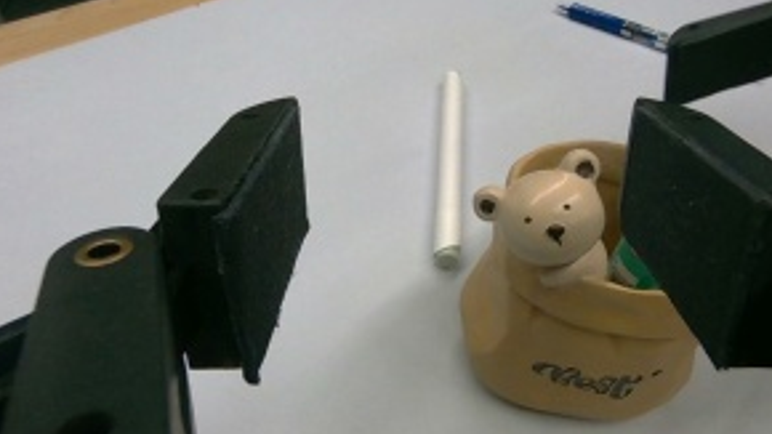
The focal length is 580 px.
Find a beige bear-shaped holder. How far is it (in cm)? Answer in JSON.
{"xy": [581, 347], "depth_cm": 17.7}
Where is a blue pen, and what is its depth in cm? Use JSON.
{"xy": [594, 17], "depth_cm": 42.7}
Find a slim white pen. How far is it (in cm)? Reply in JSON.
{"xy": [448, 198], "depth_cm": 27.9}
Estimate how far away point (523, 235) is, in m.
0.153
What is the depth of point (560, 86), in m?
0.371
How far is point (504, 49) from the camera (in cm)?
40.3
